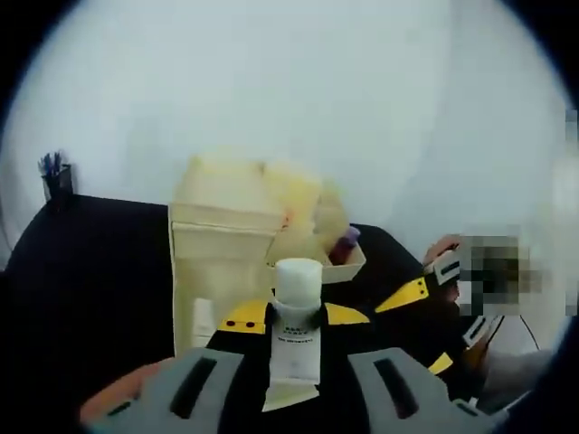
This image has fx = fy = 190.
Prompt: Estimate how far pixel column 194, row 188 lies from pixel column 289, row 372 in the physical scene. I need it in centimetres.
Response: 21.9cm.

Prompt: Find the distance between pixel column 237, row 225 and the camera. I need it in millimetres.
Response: 213mm.

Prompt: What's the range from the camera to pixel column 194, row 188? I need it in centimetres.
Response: 21.4cm.

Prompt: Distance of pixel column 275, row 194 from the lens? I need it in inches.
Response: 13.8in.

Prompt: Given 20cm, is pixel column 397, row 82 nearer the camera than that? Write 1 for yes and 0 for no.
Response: 0

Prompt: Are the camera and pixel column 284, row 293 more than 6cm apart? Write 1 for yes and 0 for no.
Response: 1

